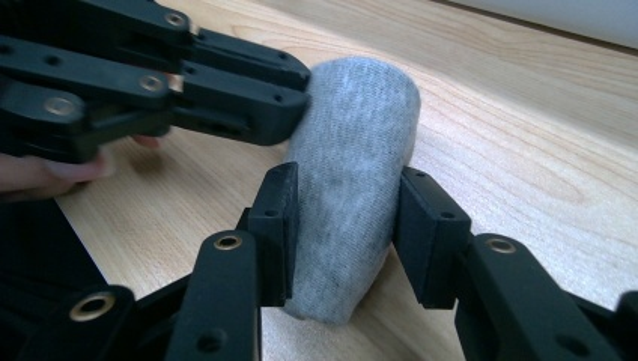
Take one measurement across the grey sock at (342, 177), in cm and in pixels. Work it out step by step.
Actual size ≈ 7.0 cm
Opposite edges: (307, 318), (373, 58)
Apparent size = √((373 - 307)² + (318 - 58)²) = 268 px
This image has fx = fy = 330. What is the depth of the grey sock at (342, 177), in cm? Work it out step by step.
Distance = focal length × actual size / apparent size = 330 × 7.0 / 268 = 8.6 cm
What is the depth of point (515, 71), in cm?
14.0
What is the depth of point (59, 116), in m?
0.081
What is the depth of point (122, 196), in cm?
15.7
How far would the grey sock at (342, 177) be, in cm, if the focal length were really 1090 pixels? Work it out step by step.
Distance = focal length × actual size / apparent size = 1090 × 7.0 / 268 = 28.5 cm
